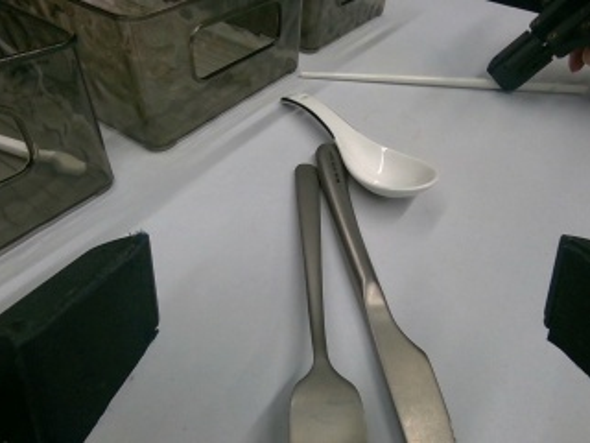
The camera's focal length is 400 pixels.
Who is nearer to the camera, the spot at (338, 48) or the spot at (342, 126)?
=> the spot at (342, 126)
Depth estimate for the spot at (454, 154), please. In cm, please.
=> roughly 26 cm
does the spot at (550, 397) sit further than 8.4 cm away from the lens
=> yep
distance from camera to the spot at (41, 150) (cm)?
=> roughly 18 cm
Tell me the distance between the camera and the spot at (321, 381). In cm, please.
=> roughly 15 cm
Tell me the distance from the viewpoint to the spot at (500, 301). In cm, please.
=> roughly 18 cm
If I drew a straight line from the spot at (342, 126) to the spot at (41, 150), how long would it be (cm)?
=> roughly 16 cm
